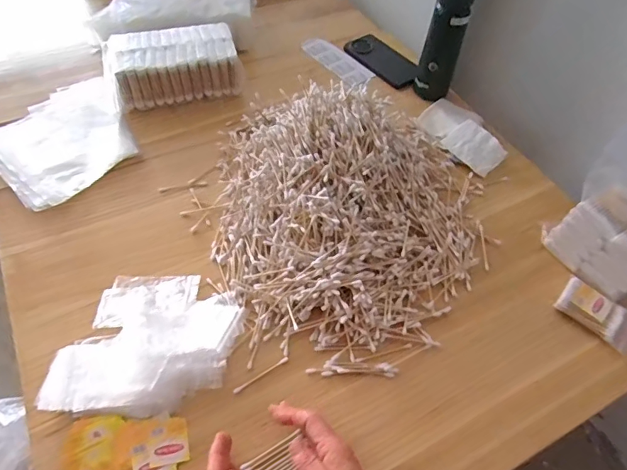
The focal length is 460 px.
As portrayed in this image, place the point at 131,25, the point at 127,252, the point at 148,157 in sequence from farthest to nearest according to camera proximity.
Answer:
the point at 131,25, the point at 148,157, the point at 127,252

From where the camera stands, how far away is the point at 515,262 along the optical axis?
57.7 cm

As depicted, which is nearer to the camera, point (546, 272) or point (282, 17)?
point (546, 272)

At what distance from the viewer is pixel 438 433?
46.9 centimetres

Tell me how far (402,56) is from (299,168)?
35.8 cm

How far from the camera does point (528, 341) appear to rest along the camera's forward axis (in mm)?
523

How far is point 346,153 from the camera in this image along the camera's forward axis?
0.587m

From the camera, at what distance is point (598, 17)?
21.60 inches

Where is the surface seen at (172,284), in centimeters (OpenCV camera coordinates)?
(-17.1, 6.0, 55.6)

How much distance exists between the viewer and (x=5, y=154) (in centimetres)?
64.2

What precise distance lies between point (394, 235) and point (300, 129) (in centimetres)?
18.2

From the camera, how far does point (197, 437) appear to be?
1.509ft

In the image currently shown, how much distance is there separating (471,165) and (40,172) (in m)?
0.603

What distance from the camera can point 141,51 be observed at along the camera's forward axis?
0.704 metres

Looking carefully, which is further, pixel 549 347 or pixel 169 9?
pixel 169 9

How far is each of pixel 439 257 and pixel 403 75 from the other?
35.3cm

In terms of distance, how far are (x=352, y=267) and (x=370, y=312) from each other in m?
0.054

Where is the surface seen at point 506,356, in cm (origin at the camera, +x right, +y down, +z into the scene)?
(21.7, 13.7, 51.6)

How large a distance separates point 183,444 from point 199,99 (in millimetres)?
525

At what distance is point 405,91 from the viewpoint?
2.523 ft

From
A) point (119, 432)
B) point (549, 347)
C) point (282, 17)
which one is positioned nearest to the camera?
point (119, 432)

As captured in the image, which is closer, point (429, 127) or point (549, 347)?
point (549, 347)

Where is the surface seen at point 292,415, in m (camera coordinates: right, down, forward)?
(-0.020, 0.165, 0.421)
